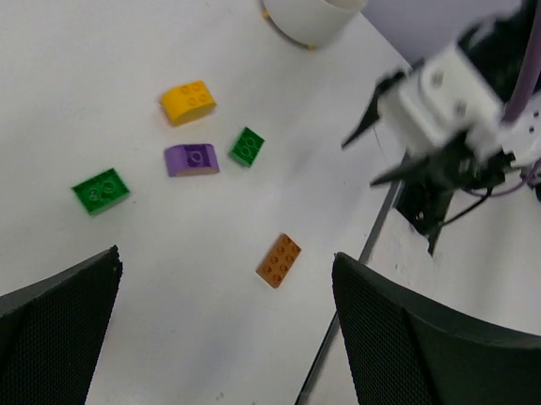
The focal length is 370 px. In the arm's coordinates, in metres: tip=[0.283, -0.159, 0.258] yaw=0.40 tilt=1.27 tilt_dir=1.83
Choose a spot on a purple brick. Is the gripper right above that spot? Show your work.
Purple brick: pixel (186, 159)
Spot straight below the gripper: (126, 311)
Offset right in the image ≈ 0.043 m
Offset up in the image ≈ 0.168 m
Image right, in the arm's axes = (cos(yaw), sin(yaw)) = (cos(0.40), sin(0.40)) = (0.921, 0.389)
Image up, in the arm's axes = (-sin(yaw), cos(yaw)) = (-0.389, 0.921)
Move = offset right * image right + offset up * image up = 0.043 * (0.921, 0.389) + 0.168 * (-0.389, 0.921) = (-0.026, 0.171) m
Target = tip + move = (0.283, -0.159) + (-0.026, 0.171) = (0.257, 0.012) m
Length of the move = sqrt((-0.026)^2 + 0.171^2) = 0.173 m
Lined up (within 0.02 m)? 0.173 >= 0.02, so no
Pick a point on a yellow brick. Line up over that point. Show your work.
Yellow brick: pixel (188, 102)
Spot straight below the gripper: (126, 311)
Offset right in the image ≈ 0.035 m
Offset up in the image ≈ 0.231 m
Image right, in the arm's axes = (cos(yaw), sin(yaw)) = (cos(0.40), sin(0.40)) = (0.921, 0.389)
Image up, in the arm's axes = (-sin(yaw), cos(yaw)) = (-0.389, 0.921)
Move = offset right * image right + offset up * image up = 0.035 * (0.921, 0.389) + 0.231 * (-0.389, 0.921) = (-0.058, 0.226) m
Target = tip + move = (0.283, -0.159) + (-0.058, 0.226) = (0.225, 0.067) m
Length of the move = sqrt((-0.058)^2 + 0.226^2) = 0.233 m
Lined up already (within 0.02 m)? 0.233 >= 0.02, so no
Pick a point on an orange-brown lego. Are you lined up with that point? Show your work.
Orange-brown lego: pixel (276, 265)
Spot straight below the gripper: (126, 311)
Offset right in the image ≈ 0.169 m
Offset up in the image ≈ 0.064 m
Image right, in the arm's axes = (cos(yaw), sin(yaw)) = (cos(0.40), sin(0.40)) = (0.921, 0.389)
Image up, in the arm's axes = (-sin(yaw), cos(yaw)) = (-0.389, 0.921)
Move = offset right * image right + offset up * image up = 0.169 * (0.921, 0.389) + 0.064 * (-0.389, 0.921) = (0.131, 0.125) m
Target = tip + move = (0.283, -0.159) + (0.131, 0.125) = (0.414, -0.034) m
Length of the move = sqrt(0.131^2 + 0.125^2) = 0.181 m
Lined up (within 0.02 m)? 0.181 >= 0.02, so no
